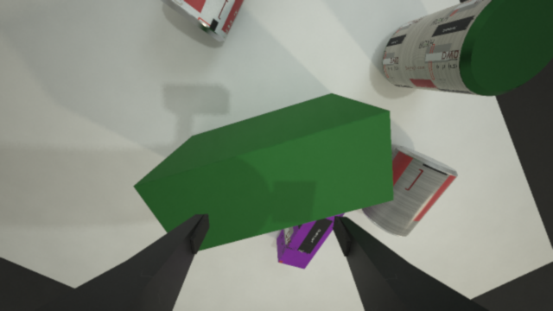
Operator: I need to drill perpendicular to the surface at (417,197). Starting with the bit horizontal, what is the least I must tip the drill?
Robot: 71 degrees
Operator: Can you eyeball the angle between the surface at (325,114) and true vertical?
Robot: 0 degrees
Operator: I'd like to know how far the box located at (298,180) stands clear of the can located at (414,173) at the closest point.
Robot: 0.062 m
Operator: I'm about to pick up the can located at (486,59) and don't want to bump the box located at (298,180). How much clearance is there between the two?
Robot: 0.067 m
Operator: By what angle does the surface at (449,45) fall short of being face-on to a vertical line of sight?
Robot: 90 degrees
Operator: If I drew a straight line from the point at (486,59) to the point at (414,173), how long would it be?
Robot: 0.133 m
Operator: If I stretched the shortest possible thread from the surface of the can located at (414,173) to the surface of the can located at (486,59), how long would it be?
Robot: 0.075 m
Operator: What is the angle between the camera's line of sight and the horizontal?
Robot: 66 degrees
